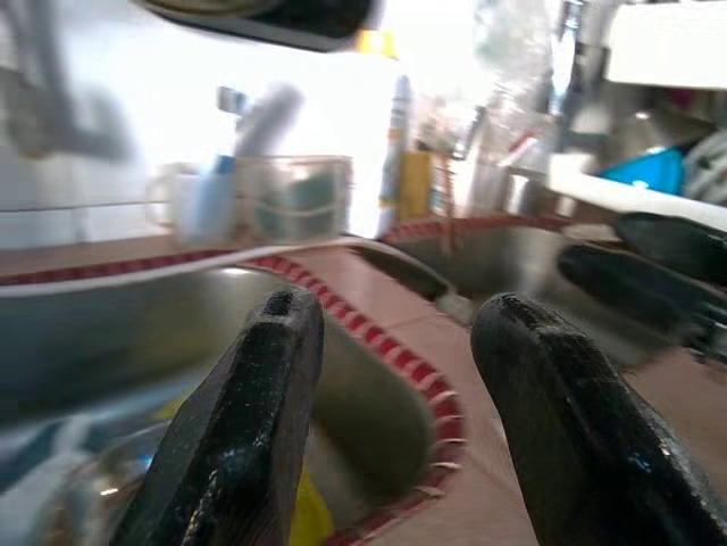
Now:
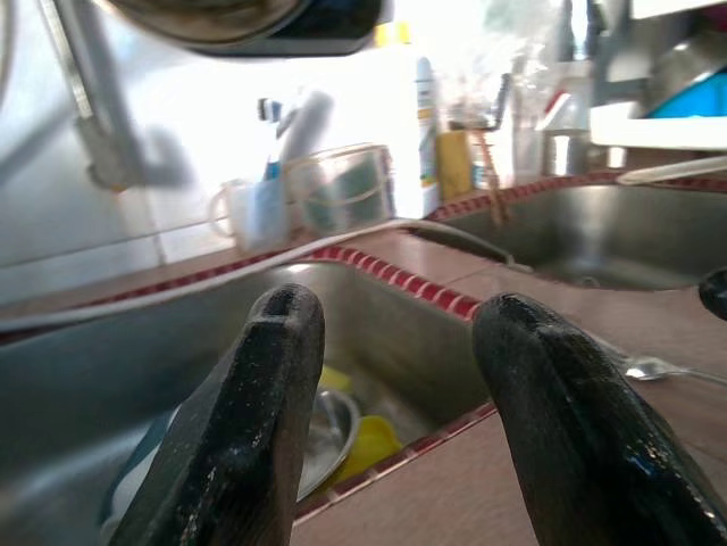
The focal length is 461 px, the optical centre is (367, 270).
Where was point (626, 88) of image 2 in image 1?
[587, 140]
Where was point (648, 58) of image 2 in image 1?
[610, 117]
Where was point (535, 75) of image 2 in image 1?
[509, 116]
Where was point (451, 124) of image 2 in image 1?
[418, 143]
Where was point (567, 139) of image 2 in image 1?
[525, 180]
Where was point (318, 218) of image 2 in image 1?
[267, 225]
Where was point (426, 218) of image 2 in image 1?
[377, 240]
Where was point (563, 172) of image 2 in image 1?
[516, 211]
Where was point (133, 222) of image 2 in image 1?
[51, 191]
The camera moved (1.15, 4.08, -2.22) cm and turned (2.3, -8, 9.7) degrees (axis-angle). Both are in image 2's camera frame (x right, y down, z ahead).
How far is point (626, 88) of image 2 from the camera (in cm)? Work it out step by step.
In image 1: (587, 140)
Lens distortion: small
With the camera's turn undone = (587, 140) rotated by (-2.3, 8, -9.7) degrees = (642, 108)
Parallax in y = 108 - 88 = 20 px
Pixels from centre = 108 - 270 = -162 px
Depth = (focal length × move down - pixels from centre × move ahead) / parallax = (461 × 4.08 - (-162) × (-2.22)) / 20 = (1880.88 - 359.64) / 20 = 1521.24 / 20 = 76.1 cm
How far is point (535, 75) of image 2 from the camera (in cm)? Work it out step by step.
In image 1: (509, 116)
Lens distortion: small
With the camera's turn undone = (509, 116) rotated by (-2.3, 8, -9.7) degrees = (552, 101)
Parallax in y = 101 - 75 = 26 px
Pixels from centre = 101 - 270 = -169 px
Depth = (focal length × move down - pixels from centre × move ahead) / parallax = (461 × 4.08 - (-169) × (-2.22)) / 26 = (1880.88 - 375.18) / 26 = 1505.7 / 26 = 57.9 cm
